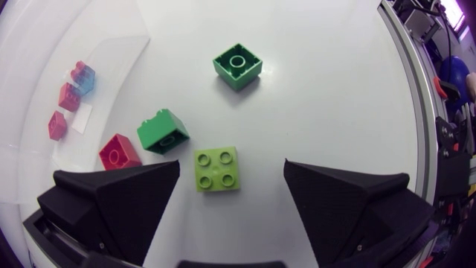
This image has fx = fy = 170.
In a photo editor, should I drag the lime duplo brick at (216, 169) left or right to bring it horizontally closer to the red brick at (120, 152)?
Left.
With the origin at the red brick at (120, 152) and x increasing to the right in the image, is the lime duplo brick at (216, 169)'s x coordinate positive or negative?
Positive.
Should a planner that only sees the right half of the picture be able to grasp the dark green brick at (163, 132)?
No.
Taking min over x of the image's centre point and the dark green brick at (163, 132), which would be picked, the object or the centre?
The object.
